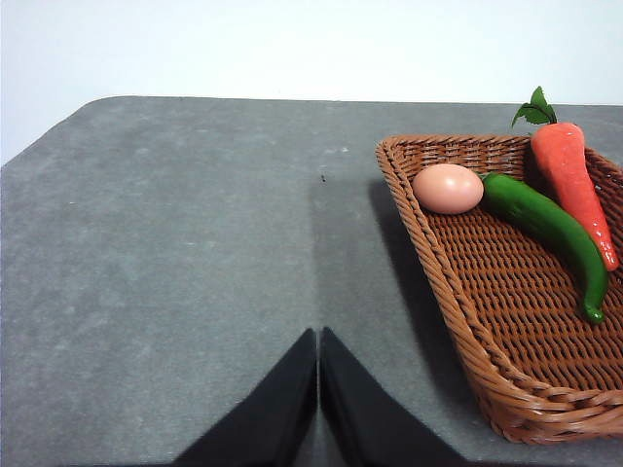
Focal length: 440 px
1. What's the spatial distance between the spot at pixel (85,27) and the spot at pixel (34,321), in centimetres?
A straight line from the spot at pixel (85,27) to the spot at pixel (34,321) would be 53.5cm long.
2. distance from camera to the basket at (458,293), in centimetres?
Looking through the camera, the basket at (458,293) is about 22.7cm away.
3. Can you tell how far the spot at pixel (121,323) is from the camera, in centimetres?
The spot at pixel (121,323) lies at roughly 29.2cm from the camera.
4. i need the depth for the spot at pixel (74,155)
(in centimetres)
The camera depth at the spot at pixel (74,155) is 51.8cm.
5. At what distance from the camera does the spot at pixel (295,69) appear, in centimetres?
The camera sees the spot at pixel (295,69) at a depth of 69.9cm.
